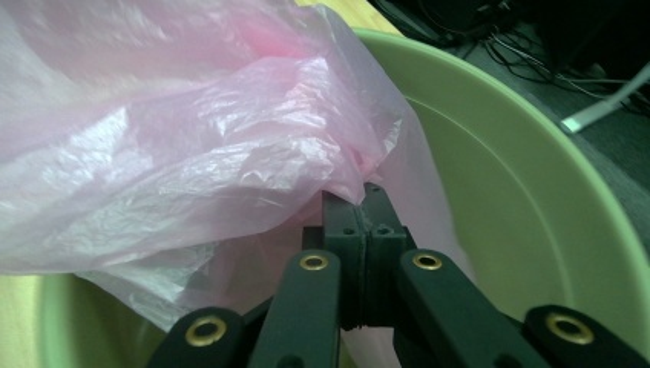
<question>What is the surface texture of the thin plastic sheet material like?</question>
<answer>Wrinkled and shiny</answer>
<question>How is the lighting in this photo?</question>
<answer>The lighting is fairly dim, with some bright reflections on the plastic.</answer>
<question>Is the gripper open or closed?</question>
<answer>Closed</answer>
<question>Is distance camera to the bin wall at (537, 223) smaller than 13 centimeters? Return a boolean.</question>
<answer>False</answer>
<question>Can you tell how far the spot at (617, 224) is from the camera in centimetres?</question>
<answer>13.8 centimeters</answer>
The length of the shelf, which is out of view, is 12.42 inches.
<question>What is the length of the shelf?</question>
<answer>The shelf is 12.42 inches long.</answer>
